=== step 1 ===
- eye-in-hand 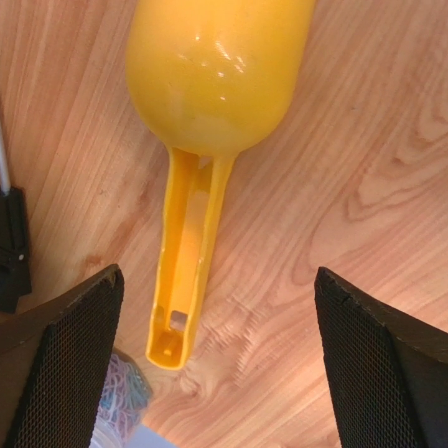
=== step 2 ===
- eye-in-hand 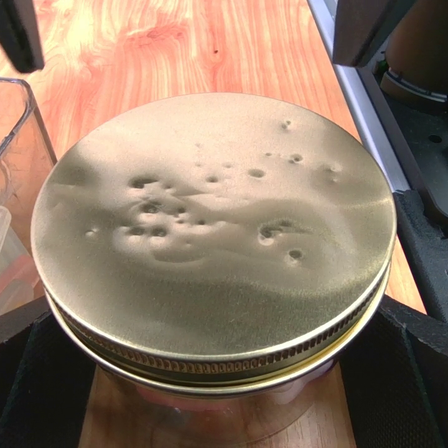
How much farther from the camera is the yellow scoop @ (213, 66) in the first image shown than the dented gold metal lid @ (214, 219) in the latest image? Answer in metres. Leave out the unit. 0.03
